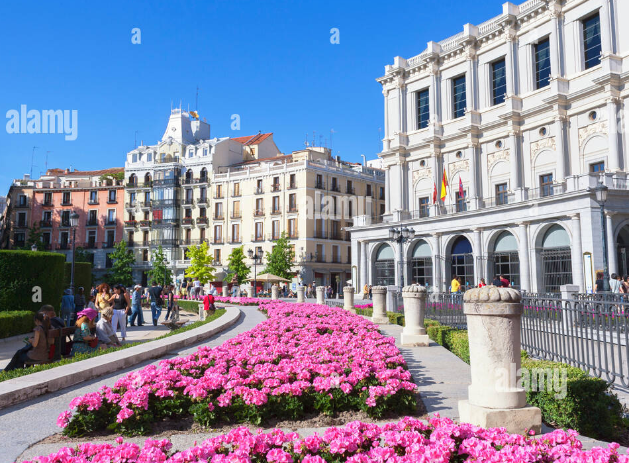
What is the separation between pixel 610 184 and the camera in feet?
86.5

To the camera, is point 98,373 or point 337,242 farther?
point 337,242

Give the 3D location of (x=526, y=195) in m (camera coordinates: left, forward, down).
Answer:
(-13.53, 30.84, -2.28)

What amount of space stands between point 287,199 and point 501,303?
5196cm

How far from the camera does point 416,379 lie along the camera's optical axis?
25.6ft

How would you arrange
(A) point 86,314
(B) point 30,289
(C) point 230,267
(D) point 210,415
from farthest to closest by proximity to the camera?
(C) point 230,267 → (B) point 30,289 → (A) point 86,314 → (D) point 210,415

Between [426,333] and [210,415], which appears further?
[426,333]

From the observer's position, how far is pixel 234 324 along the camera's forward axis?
17.7 m

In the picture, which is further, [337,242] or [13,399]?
[337,242]

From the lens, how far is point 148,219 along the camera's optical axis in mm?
64254

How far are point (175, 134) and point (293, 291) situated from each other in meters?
29.2

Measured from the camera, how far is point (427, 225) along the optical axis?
37.9m

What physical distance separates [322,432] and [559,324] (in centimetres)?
544

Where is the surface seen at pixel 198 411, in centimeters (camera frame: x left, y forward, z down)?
(128, 546, 199)

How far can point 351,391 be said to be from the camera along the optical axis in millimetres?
5957

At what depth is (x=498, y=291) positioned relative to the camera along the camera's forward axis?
4.88 meters

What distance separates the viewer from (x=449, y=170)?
4054 cm

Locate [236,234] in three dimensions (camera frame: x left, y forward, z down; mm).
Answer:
(9405, 59725, 339)

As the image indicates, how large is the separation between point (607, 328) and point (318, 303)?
1979 cm

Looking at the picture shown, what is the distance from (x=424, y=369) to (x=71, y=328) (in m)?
6.96

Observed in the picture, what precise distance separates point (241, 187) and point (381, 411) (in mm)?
55797

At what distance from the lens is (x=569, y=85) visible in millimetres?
32632

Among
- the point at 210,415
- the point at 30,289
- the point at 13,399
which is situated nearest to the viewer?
the point at 210,415
